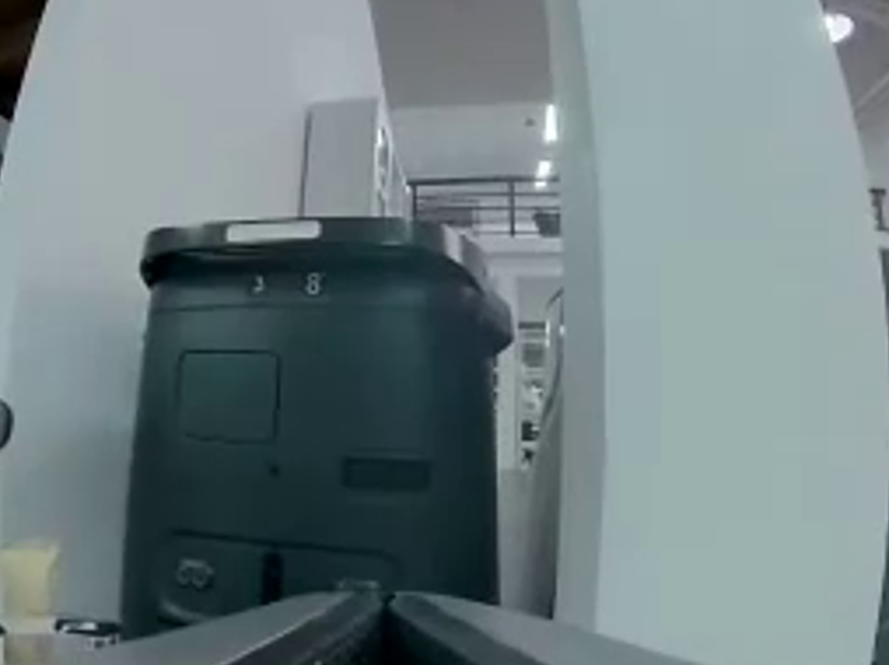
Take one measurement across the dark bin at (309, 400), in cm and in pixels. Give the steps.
Actual size ≈ 52.6 cm
Opposite edges: (134, 404), (494, 429)
Size in the image = √((494 - 134)² + (429 - 404)²) = 361 px
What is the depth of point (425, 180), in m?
6.112
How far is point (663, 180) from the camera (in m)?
0.323
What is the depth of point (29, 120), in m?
0.754
